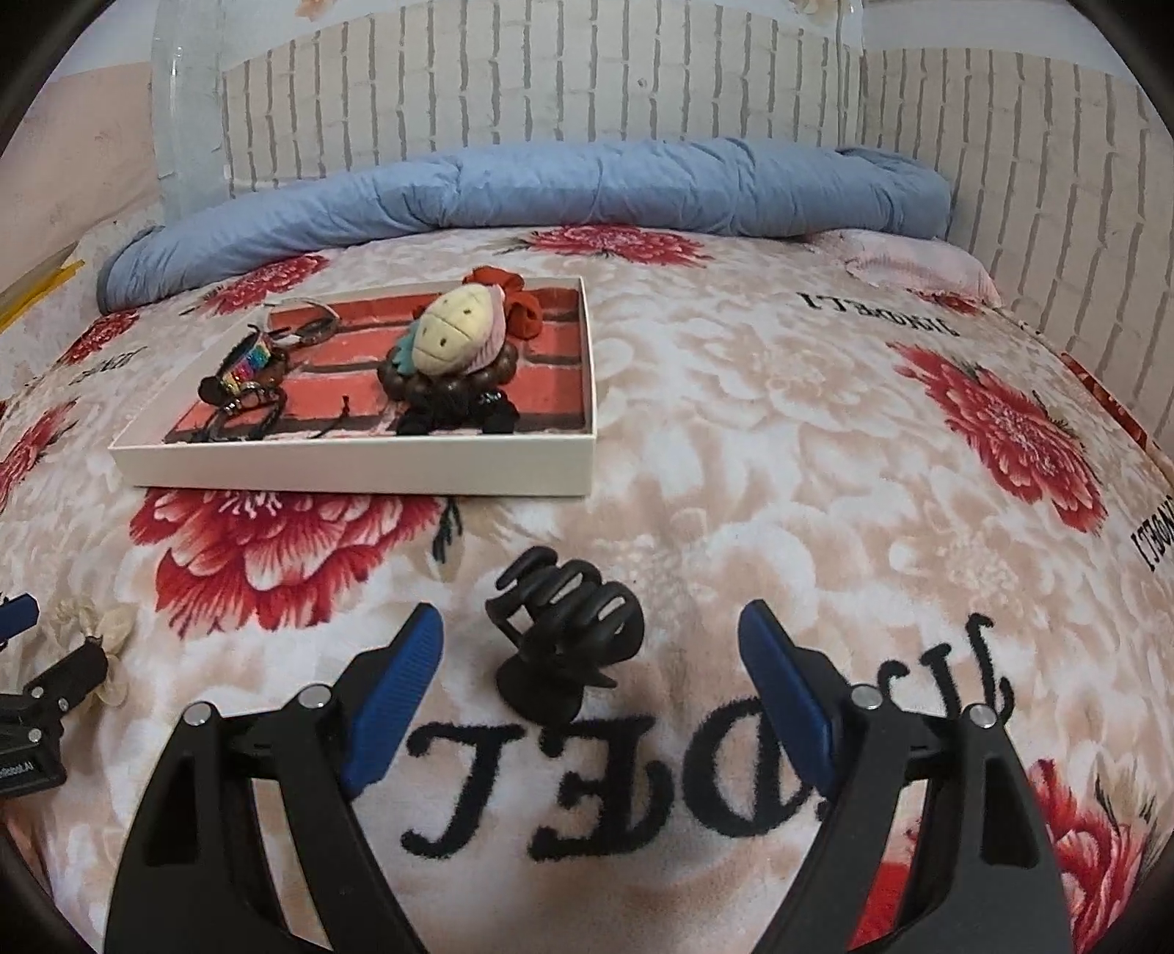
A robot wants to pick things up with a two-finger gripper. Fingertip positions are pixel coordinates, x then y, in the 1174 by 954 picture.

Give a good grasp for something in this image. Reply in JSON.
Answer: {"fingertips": [[486, 715], [610, 567]]}

